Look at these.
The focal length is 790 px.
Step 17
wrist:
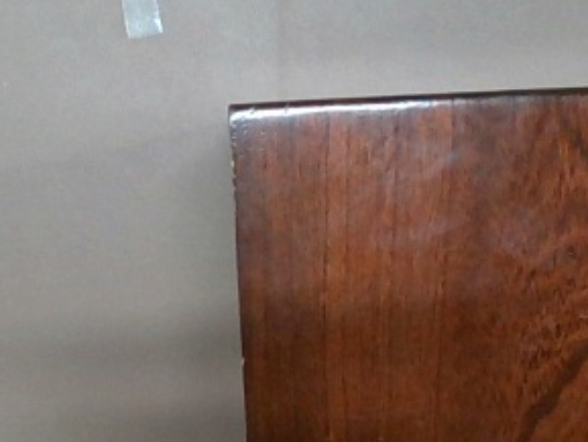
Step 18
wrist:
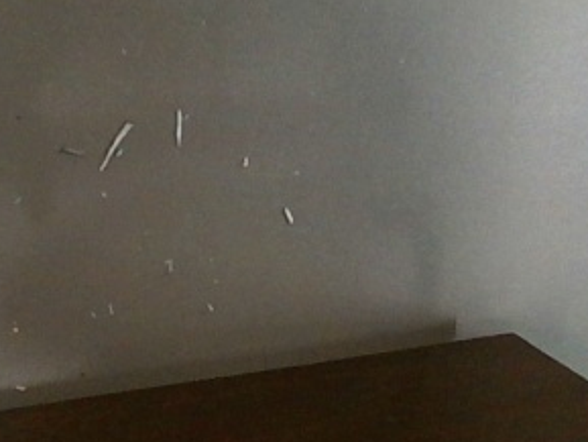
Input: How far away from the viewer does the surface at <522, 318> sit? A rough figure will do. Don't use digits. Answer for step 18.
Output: Thirty-three centimetres.
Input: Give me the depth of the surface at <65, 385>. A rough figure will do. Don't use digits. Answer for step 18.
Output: Twenty-six centimetres.
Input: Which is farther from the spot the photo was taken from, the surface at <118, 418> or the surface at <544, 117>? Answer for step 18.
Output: The surface at <544, 117>.
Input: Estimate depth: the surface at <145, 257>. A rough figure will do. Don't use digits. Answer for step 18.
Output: Twenty-six centimetres.
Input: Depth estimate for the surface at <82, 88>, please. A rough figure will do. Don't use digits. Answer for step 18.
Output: Twenty-four centimetres.
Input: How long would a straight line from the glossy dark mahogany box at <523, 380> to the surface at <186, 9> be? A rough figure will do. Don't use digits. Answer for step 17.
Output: Thirty-three centimetres.
